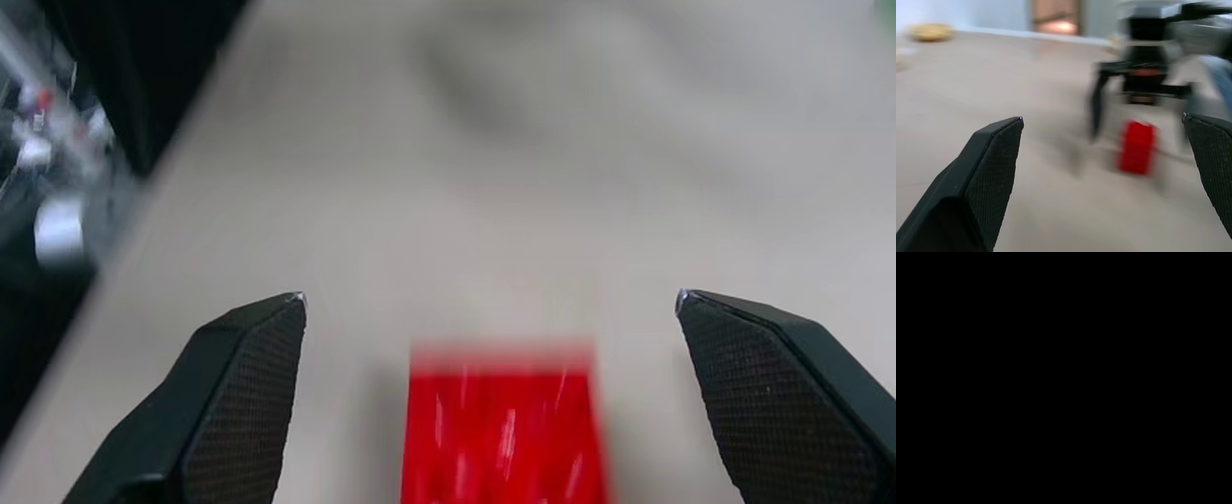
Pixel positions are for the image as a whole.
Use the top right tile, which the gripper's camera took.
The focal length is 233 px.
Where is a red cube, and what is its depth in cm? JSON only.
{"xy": [1137, 147], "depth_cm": 20.6}
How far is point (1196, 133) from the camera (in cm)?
9.2
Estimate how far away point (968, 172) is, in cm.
6.0
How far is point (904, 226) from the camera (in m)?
0.052
